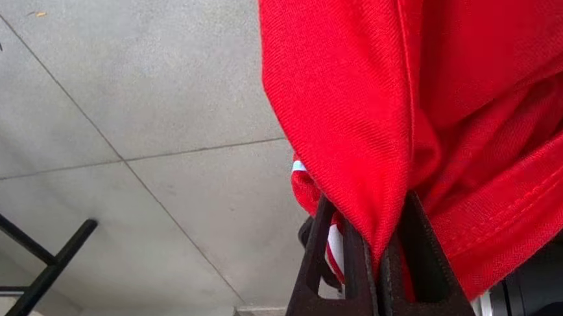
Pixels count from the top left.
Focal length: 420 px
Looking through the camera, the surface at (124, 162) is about 33.4 inches away.
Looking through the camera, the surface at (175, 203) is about 36.0 inches away.
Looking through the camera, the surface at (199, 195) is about 34.8 inches away.
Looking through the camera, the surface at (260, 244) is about 39.3 inches away.
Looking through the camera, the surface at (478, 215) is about 4.8 inches away.
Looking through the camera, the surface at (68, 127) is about 31.8 inches away.
